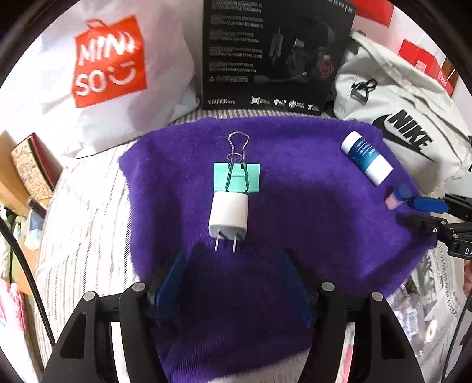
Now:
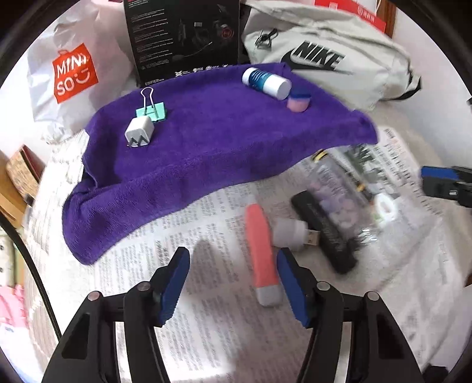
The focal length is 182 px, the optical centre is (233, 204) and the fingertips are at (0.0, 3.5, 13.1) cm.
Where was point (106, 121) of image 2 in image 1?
[158, 165]
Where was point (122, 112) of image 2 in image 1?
[183, 153]
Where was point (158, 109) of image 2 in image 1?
[251, 173]
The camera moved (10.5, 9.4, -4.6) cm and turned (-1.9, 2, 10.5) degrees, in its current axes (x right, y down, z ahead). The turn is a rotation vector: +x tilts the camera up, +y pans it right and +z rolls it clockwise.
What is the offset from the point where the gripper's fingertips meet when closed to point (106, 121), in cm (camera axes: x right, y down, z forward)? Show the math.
Same point in image 1: (158, 165)
Lens distortion: too large to triangulate
Estimated depth ≈ 19.5 cm
Right of the camera ≈ -18.6 cm
Down from the camera ≈ -12.1 cm
Offset = (right, down, depth) - fingertips = (-18.6, -12.1, 19.5) - (0.0, 3.5, 13.1) = (-18.6, -15.6, 6.4) cm
Is that point where the fingertips would close? no
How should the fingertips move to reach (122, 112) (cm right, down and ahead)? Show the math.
Same point in image 1: (183, 153)
Lens distortion: too large to triangulate
Estimated depth ≈ 21.3 cm
Right of the camera ≈ -17.1 cm
Down from the camera ≈ -14.1 cm
Offset = (right, down, depth) - fingertips = (-17.1, -14.1, 21.3) - (0.0, 3.5, 13.1) = (-17.1, -17.6, 8.2) cm
Is that point where the fingertips would close? no
